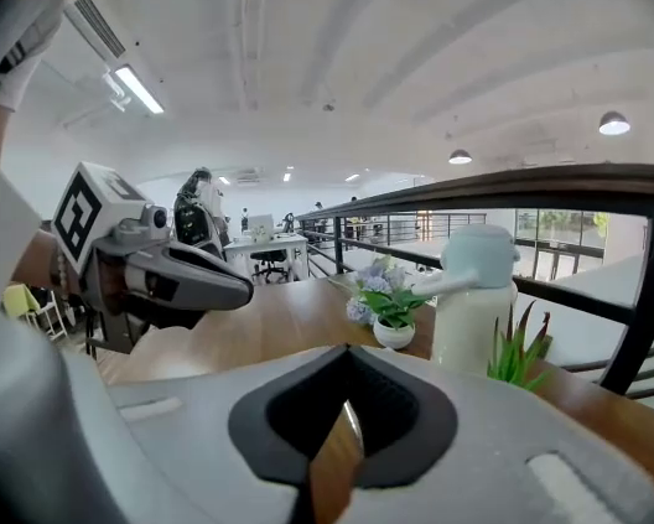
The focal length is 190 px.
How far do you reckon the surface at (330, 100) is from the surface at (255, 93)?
About 1.45 metres.
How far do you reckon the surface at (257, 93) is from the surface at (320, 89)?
About 1.18 metres.
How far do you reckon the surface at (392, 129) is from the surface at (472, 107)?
About 1.79 metres.
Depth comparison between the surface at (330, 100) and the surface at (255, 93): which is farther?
The surface at (330, 100).
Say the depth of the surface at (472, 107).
About 2.35 metres.
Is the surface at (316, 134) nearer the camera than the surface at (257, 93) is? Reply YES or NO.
NO.
